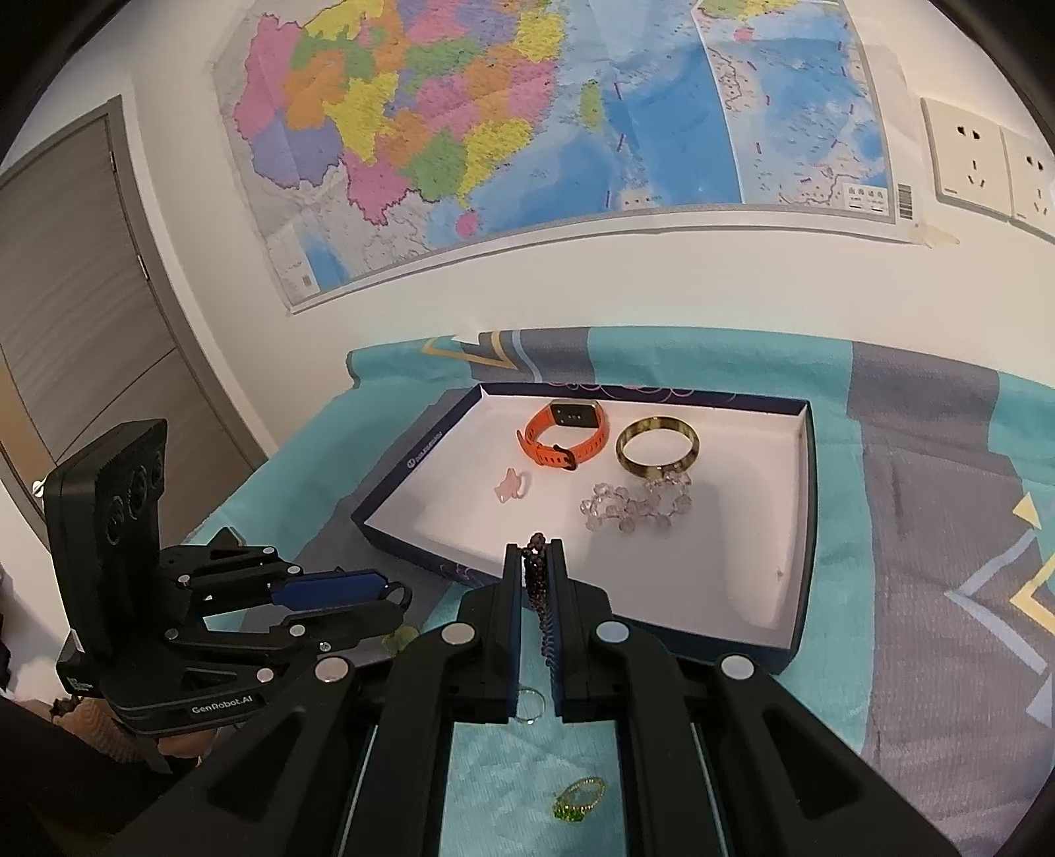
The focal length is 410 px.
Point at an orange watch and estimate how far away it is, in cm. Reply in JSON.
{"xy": [580, 414], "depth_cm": 32.7}
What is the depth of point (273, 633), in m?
0.129
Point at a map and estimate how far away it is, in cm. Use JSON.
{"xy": [393, 132], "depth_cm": 32.8}
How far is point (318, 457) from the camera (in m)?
0.447
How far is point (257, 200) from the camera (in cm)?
50.3
